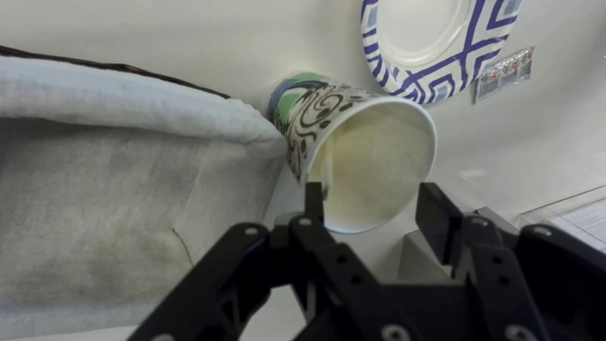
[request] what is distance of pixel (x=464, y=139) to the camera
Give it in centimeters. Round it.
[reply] About 39 centimeters.
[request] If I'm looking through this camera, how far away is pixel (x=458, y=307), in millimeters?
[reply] About 88 millimeters.
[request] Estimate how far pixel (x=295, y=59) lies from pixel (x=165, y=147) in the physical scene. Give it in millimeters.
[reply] About 115 millimeters.
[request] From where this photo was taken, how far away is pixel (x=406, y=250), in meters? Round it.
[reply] About 0.44 meters.
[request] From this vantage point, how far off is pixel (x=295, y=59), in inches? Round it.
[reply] About 10 inches.
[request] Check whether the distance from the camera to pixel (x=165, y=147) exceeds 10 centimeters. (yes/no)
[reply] Yes.
